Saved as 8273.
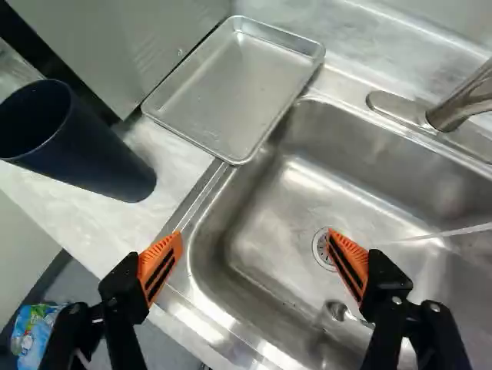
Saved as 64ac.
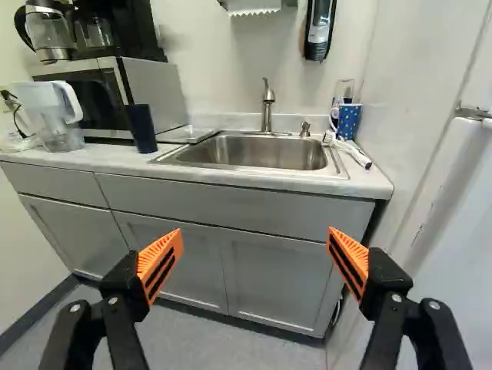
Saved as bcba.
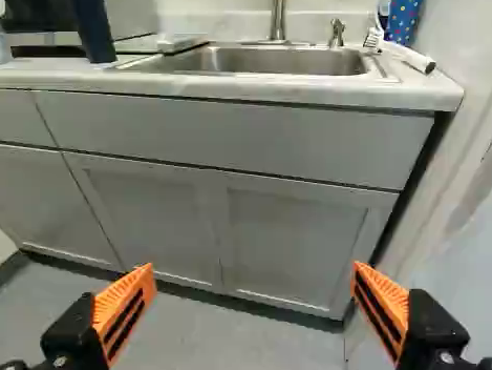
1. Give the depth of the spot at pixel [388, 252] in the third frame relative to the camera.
Roughly 60.6 centimetres from the viewpoint.
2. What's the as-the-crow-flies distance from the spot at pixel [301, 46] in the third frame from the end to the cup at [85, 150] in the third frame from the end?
I get 43.2 centimetres.
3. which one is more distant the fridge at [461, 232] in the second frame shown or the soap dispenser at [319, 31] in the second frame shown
I think the soap dispenser.
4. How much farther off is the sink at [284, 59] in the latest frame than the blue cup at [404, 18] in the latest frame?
15.2 centimetres.
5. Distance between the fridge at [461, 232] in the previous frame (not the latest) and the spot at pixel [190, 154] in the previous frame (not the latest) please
My estimate is 79.6 centimetres.
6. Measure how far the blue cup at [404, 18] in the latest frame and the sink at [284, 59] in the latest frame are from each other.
Best guess: 34.9 centimetres.
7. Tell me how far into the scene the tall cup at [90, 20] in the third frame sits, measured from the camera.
The tall cup at [90, 20] in the third frame sits about 63.8 centimetres away.
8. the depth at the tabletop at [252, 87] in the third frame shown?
The camera is 50.4 centimetres from the tabletop at [252, 87] in the third frame shown.
